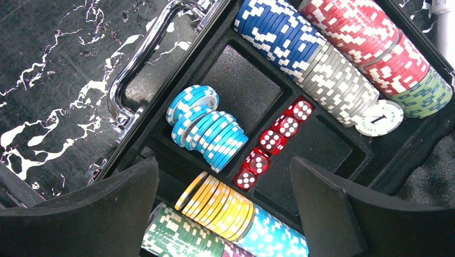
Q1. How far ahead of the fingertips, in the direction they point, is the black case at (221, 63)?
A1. 8.9 centimeters.

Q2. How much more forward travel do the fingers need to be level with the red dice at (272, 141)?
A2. 3.9 centimeters.

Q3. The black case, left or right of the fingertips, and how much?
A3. 0.2 centimeters left.

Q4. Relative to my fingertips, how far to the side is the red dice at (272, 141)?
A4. 4.0 centimeters right.

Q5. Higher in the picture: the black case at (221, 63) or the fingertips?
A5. The black case at (221, 63).

